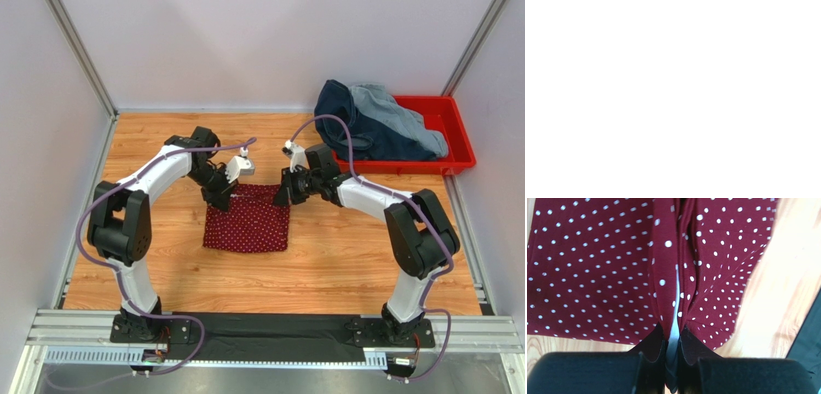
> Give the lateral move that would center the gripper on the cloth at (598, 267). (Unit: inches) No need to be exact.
3 inches left.
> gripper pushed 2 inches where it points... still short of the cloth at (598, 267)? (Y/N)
Y.
